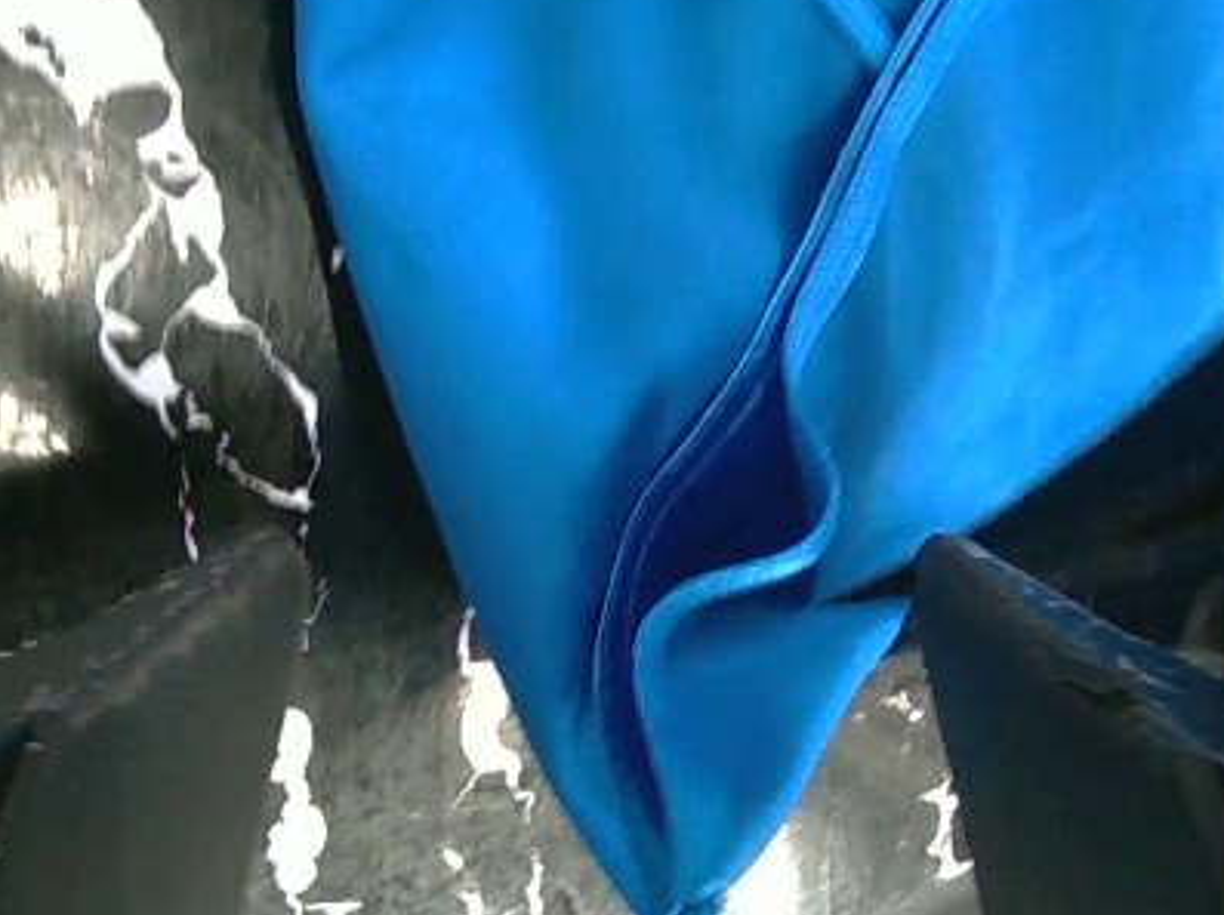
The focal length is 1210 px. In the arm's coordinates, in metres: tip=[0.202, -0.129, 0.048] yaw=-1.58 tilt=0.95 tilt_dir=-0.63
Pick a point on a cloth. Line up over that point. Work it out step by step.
Cloth: at (775, 20)
Going straight down, the gripper lands at: (509, 526)
Gap right in the picture: about 0.058 m
Gap up in the picture: about 0.076 m
Picture right, in the arm's axes = (cos(yaw), sin(yaw)) = (cos(-1.58), sin(-1.58)) = (-0.009, -1.000)
Picture up, in the arm's axes = (-sin(yaw), cos(yaw)) = (1.000, -0.009)
Move = gap right * picture right + gap up * picture up = 0.058 * (-0.009, -1.000) + 0.076 * (1.000, -0.009) = (0.075, -0.059) m
Target = tip + move = (0.202, -0.129) + (0.075, -0.059) = (0.277, -0.188) m
Length of the move = sqrt(0.075^2 + (-0.059)^2) = 0.095 m
Lined up before moving (within 0.02 m)? 0.095 >= 0.02, so no
